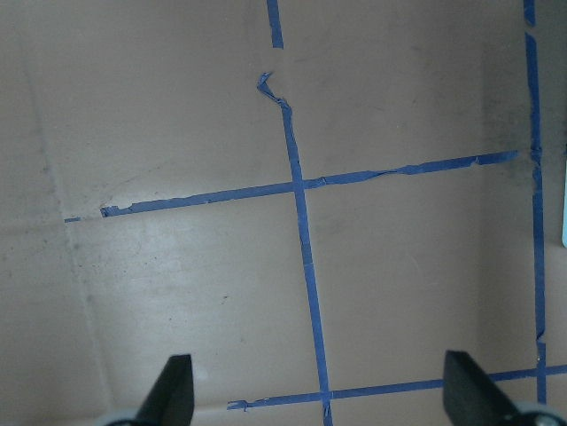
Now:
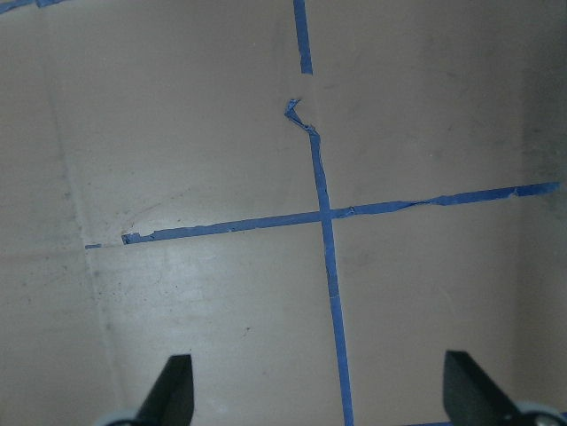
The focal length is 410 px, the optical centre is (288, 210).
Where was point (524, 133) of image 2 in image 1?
[484, 104]
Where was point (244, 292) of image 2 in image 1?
[222, 261]
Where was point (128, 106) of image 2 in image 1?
[104, 80]
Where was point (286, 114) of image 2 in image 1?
[259, 87]
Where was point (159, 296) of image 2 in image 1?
[139, 268]
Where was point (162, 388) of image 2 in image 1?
on the gripper
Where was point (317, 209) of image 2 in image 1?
[290, 179]
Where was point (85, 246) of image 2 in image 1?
[64, 219]
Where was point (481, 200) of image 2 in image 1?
[445, 168]
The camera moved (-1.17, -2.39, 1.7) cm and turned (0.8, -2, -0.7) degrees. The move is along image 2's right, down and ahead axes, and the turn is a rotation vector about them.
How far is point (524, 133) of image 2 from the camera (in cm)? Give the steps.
Same point in image 1: (484, 104)
Lens distortion: small
Without the rotation = (484, 104) rotated by (-0.8, 2, 0.7) degrees = (502, 111)
Disparity in x = 502 − 524 = -22 px
Pixels from centre = 502 − 288 = 214 px
Depth = (focal length × move right − pixels from centre × move ahead) ÷ disparity = (410 × (-1.17) − 214 × 1.7) ÷ (-22) = (-479.7 − 363.8) ÷ (-22) = -843.5 ÷ (-22) = 38.3 cm
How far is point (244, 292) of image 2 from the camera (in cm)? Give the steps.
Same point in image 1: (222, 261)
Lens distortion: small
Without the rotation = (222, 261) rotated by (-0.8, 2, 0.7) degrees = (236, 266)
Disparity in y = 266 − 292 = -26 px
Pixels from centre = 266 − 210 = 56 px
Depth = (focal length × move down − pixels from centre × move ahead) ÷ disparity = (410 × (-2.39) − 56 × 1.7) ÷ (-26) = (-979.9 − 95.2) ÷ (-26) = -1075.1 ÷ (-26) = 41.3 cm
